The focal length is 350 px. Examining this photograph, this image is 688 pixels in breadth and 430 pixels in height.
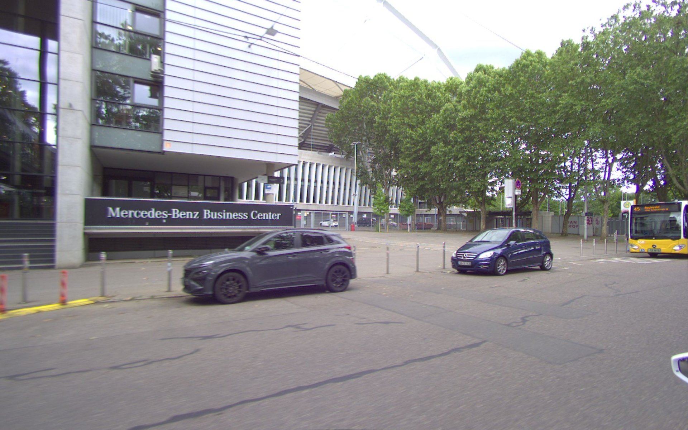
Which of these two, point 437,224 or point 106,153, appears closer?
point 106,153

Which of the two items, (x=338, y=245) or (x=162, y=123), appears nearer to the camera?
(x=338, y=245)

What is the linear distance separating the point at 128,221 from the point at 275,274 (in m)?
8.67

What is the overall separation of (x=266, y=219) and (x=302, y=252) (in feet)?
27.2

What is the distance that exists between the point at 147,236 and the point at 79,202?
334 centimetres

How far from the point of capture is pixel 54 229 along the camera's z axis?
45.3 ft

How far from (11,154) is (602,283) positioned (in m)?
24.9

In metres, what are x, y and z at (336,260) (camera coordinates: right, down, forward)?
(-0.27, 1.06, 9.07)

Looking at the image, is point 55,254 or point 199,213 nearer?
point 55,254

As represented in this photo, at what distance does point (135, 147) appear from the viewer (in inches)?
573

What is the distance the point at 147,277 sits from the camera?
34.0ft

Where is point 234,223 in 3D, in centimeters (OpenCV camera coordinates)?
(-487, 26, 1540)

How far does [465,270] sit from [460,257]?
0.78m

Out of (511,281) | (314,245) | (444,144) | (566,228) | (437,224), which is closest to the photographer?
(314,245)

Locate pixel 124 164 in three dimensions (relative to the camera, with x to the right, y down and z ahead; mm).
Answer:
(-11829, -2724, 18744)

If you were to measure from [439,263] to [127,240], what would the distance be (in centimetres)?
1309

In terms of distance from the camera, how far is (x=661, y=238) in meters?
18.9

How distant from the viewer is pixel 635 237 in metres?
19.9

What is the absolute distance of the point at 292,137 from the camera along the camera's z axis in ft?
54.9

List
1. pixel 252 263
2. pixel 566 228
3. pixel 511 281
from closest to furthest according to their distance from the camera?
1. pixel 252 263
2. pixel 511 281
3. pixel 566 228

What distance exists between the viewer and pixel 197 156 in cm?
1606

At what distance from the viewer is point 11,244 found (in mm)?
12057

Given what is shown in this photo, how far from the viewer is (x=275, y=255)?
26.2 feet
